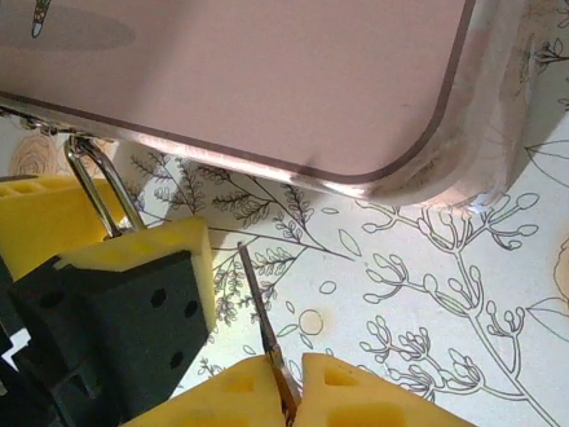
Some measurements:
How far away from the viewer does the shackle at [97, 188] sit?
About 20.2 cm.

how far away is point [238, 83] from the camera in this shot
About 9.2 cm.

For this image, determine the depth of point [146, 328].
About 14.7 cm.

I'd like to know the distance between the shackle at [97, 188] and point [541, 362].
About 16.7 cm.

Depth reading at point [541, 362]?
About 14.3 cm.

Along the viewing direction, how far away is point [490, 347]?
About 14.9 cm.

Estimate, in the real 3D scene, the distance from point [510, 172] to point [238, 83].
About 9.4 cm.

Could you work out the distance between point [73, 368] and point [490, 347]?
About 11.7 cm.

